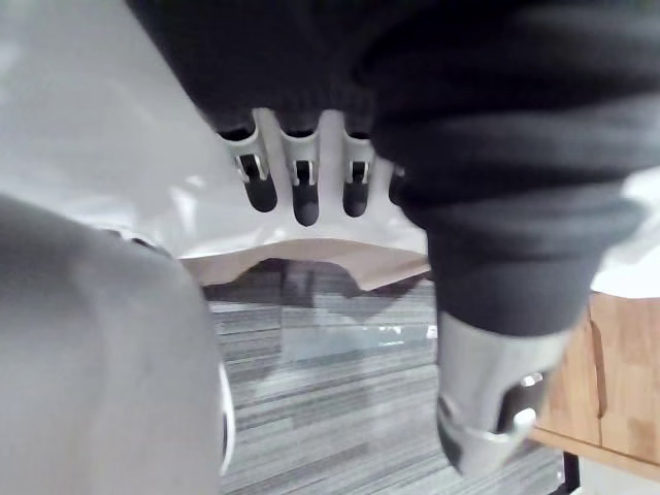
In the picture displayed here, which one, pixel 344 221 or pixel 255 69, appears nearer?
pixel 255 69

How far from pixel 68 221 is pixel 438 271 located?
0.111 m

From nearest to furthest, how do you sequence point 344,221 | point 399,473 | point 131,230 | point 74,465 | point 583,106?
point 583,106
point 74,465
point 131,230
point 344,221
point 399,473

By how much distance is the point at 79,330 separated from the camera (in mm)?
81

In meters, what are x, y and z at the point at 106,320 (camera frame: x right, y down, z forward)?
(-0.066, 0.018, 0.089)

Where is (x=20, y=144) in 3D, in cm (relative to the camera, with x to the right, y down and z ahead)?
(-9.4, -3.3, 9.1)

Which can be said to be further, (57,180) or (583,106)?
(57,180)

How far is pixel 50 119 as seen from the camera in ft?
0.286

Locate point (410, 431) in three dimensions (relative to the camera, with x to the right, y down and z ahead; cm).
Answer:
(16.2, 39.0, 69.6)

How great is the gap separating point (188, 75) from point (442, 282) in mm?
68

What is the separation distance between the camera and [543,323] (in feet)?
0.220

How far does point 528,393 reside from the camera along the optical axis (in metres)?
0.081

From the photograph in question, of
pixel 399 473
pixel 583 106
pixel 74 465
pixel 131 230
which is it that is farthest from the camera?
pixel 399 473

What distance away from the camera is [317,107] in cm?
6.4

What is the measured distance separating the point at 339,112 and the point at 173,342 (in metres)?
0.089

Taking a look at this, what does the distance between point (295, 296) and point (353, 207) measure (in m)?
0.429

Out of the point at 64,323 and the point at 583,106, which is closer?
the point at 583,106

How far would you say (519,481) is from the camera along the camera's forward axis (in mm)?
868

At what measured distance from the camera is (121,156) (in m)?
0.104

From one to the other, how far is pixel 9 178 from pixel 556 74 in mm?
147

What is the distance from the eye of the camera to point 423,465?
70.8 cm

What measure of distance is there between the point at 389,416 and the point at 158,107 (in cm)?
71.4

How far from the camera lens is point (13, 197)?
0.090m
